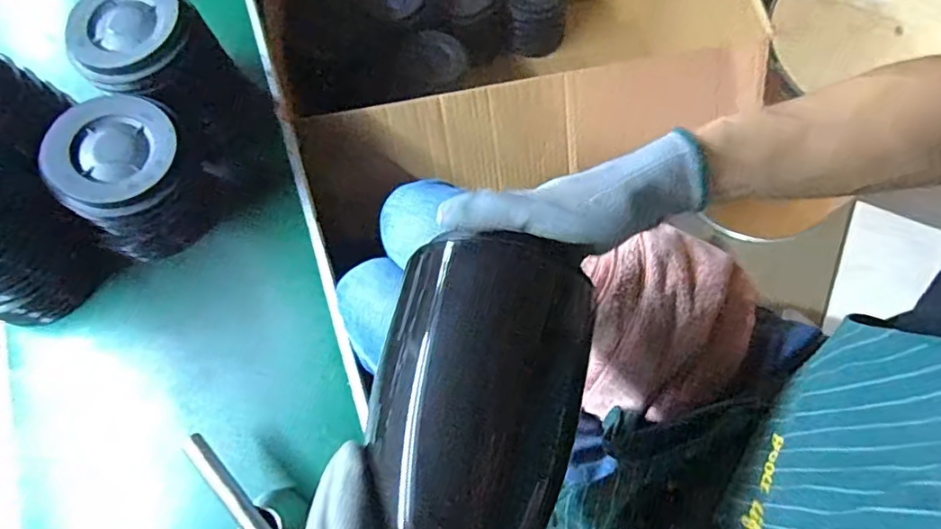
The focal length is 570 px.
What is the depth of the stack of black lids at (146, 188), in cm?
58.5
